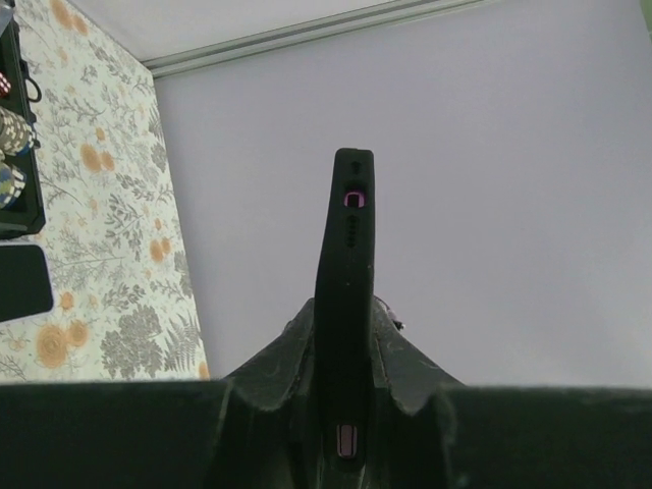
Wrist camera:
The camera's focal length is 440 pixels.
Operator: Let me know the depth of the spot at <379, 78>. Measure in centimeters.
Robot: About 84.1 cm from the camera.
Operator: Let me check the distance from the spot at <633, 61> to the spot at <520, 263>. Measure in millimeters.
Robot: Around 431 mm.
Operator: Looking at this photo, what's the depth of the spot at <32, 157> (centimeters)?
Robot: About 42.4 cm.
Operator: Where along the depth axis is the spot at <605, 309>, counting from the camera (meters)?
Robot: Somewhere near 0.766 m.
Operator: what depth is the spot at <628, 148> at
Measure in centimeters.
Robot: Roughly 77.3 cm from the viewpoint.
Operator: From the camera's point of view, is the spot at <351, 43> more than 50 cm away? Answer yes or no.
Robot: yes
